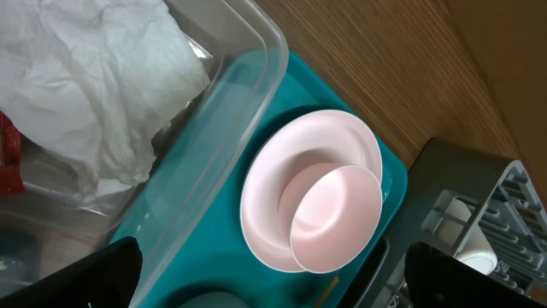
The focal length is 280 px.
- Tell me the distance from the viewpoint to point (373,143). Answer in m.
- Point (373,143) sits about 0.329 m away.
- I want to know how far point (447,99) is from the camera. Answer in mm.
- Maybe 408 mm.
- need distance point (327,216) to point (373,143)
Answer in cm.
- It comes to 10.3 cm.
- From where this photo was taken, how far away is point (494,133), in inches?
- Maybe 19.4 in.
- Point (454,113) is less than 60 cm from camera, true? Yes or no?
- yes
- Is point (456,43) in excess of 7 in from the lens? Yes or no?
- yes
